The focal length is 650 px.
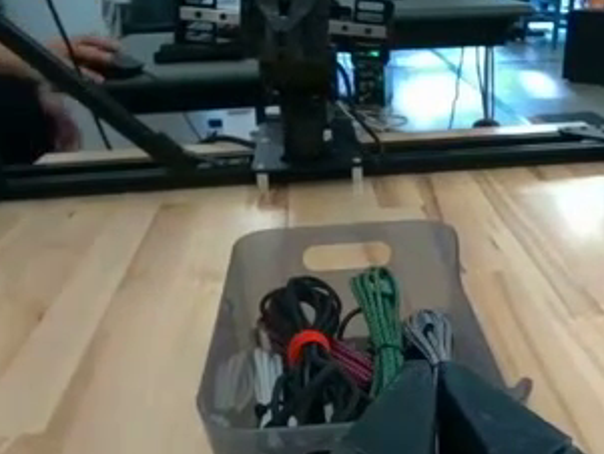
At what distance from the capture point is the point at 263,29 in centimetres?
52.8

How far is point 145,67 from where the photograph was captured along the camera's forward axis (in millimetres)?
1111

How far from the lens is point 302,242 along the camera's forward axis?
1.370ft

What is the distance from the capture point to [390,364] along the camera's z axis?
12.50 inches

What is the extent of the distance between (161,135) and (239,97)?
1.171 ft

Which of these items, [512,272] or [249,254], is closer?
[249,254]

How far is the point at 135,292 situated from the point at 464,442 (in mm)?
487

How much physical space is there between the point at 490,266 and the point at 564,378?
159mm

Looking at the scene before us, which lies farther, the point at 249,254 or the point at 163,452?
the point at 249,254

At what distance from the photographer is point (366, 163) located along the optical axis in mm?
770

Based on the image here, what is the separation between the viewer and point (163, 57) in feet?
3.86

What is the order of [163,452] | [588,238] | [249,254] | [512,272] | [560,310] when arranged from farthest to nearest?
[588,238], [512,272], [560,310], [249,254], [163,452]

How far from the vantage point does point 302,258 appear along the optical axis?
1.390 ft

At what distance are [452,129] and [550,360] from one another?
0.54m

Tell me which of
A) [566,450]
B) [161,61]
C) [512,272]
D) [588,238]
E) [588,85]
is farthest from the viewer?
[588,85]

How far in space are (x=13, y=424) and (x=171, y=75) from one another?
0.78 m

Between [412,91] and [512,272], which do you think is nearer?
[512,272]

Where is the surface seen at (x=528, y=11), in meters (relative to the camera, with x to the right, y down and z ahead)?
(0.376, -0.355, 1.061)

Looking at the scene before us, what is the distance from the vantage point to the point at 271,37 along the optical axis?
1.697 ft

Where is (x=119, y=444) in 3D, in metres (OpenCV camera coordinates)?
(-0.101, 0.123, 0.371)

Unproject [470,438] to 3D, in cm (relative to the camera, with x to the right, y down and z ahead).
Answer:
(2.1, 2.6, 7.7)

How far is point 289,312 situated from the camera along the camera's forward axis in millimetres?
358

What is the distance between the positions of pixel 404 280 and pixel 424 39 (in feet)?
2.48
